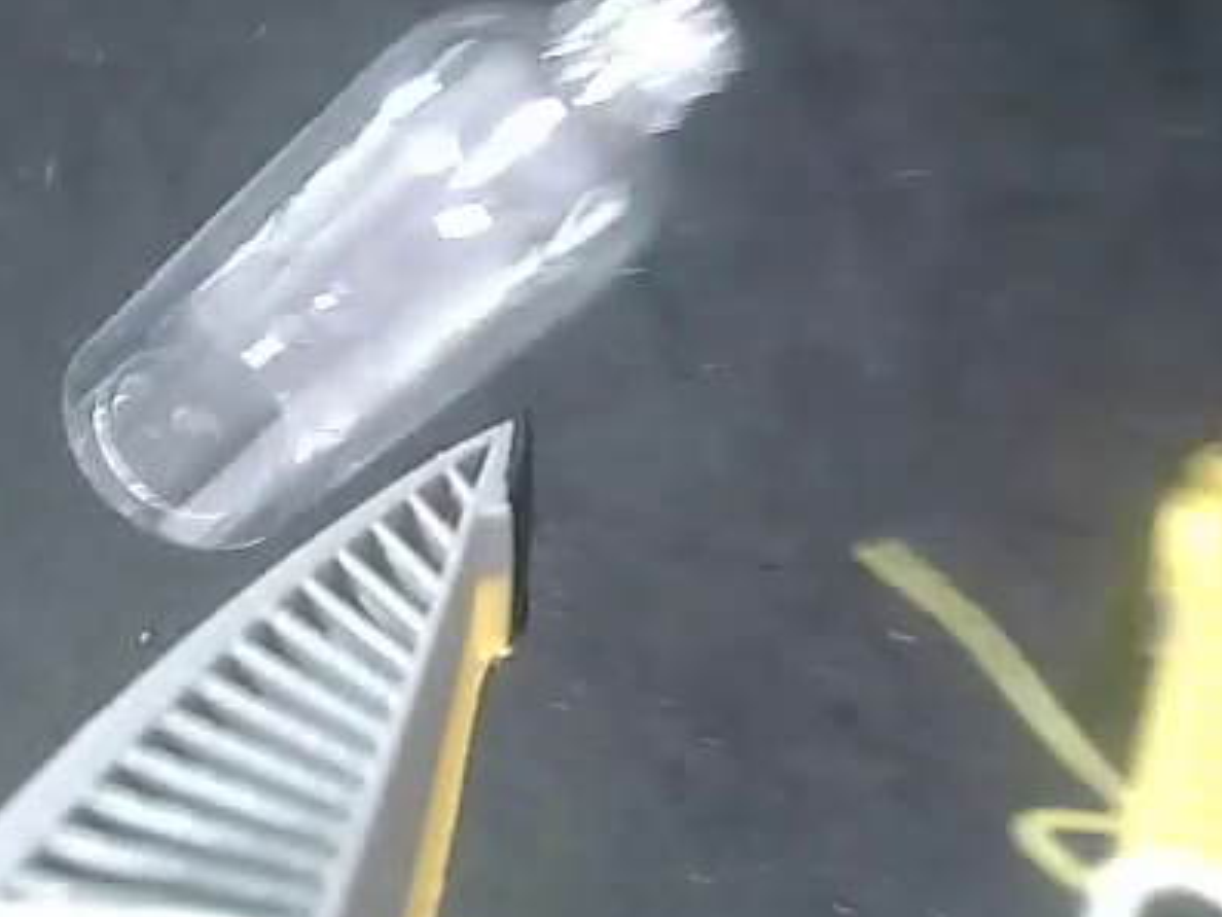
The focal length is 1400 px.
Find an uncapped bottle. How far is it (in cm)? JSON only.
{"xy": [387, 245], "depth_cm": 22.9}
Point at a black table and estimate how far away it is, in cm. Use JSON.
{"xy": [1208, 13], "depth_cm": 17.3}
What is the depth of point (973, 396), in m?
0.200
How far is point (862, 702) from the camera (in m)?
0.225
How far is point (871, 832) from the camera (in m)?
0.233
